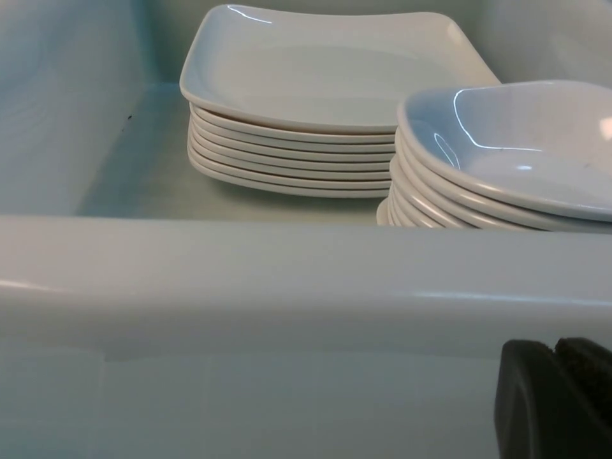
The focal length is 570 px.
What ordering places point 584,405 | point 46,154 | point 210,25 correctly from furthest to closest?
point 210,25 > point 46,154 > point 584,405

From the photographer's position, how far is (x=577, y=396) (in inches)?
3.70

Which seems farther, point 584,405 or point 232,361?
point 232,361

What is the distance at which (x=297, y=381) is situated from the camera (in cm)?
14.2

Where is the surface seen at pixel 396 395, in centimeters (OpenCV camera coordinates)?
(2.3, 4.2, 14.4)

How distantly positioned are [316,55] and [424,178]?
30.0cm

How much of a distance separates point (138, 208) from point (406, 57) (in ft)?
0.86

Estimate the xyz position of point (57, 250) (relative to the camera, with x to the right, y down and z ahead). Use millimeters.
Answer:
(-58, 5, 137)

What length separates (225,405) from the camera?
0.486 feet

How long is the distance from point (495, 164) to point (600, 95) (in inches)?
2.47

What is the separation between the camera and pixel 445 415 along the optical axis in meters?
0.15

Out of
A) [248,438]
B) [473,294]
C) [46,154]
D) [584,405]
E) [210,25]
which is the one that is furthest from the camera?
[210,25]

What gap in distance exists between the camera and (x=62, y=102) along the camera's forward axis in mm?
389

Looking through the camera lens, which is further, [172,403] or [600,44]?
[600,44]

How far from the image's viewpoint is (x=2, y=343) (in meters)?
0.14

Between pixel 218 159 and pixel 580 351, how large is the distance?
313 mm

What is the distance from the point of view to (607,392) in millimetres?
94

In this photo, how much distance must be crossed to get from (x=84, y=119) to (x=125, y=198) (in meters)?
0.07

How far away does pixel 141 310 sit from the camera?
5.05 inches

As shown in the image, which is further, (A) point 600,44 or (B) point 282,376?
(A) point 600,44

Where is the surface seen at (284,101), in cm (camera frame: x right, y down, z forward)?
(-1.6, -9.3, 41.8)

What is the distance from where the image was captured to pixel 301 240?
0.466ft

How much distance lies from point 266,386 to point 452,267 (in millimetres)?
54
